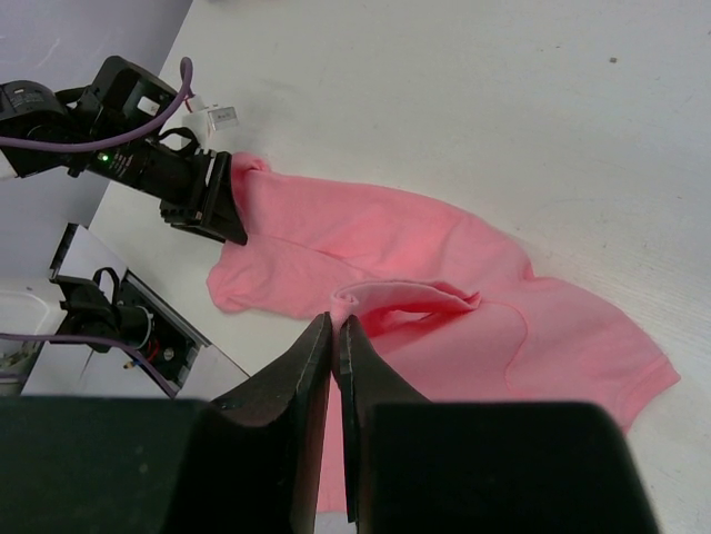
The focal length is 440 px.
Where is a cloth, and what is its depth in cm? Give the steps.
Location: (413, 272)
Edge pixels: (243, 217), (655, 394)
Size in pixels = √((655 - 243)² + (394 - 217)²) = 448 px
Actual size ≈ 49.9 cm
Distance = focal length × actual size / size in pixels = 440 × 49.9 / 448 = 49.0 cm
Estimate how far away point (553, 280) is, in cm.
39.0
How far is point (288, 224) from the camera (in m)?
0.554
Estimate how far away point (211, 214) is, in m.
0.518
